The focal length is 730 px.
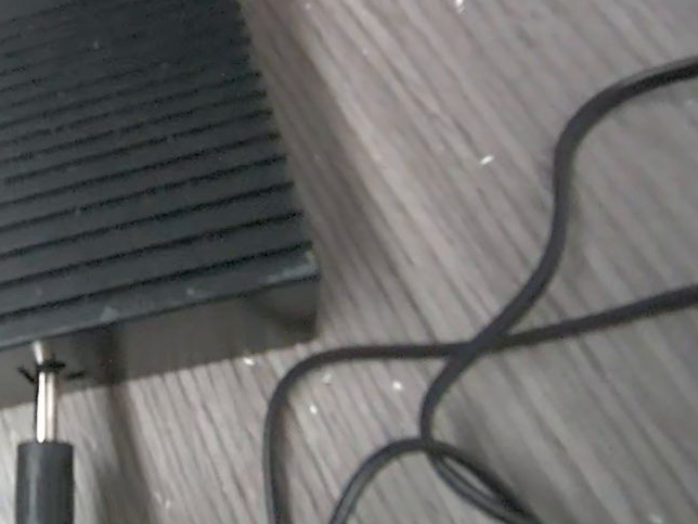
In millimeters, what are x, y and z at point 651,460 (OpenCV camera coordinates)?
(36, 24, 120)

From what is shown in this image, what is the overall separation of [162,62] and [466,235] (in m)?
0.054

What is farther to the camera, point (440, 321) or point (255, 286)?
point (440, 321)

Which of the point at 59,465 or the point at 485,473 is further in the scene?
the point at 485,473

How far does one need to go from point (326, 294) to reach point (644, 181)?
0.050m

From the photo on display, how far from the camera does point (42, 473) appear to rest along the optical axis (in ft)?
0.295

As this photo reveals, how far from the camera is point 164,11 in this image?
0.106 metres

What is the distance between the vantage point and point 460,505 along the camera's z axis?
11.5 centimetres

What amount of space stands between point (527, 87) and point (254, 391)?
0.215 feet

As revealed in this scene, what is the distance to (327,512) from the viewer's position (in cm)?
11.2

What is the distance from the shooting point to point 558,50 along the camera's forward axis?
0.140 metres

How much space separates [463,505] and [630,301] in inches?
1.47

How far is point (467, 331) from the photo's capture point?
0.123 meters

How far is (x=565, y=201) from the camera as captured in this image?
13.1cm

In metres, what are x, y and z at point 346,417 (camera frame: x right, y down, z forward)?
(-0.002, 0.021, 0.117)

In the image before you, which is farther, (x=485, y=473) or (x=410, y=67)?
(x=410, y=67)

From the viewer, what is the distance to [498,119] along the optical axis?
13.5 centimetres
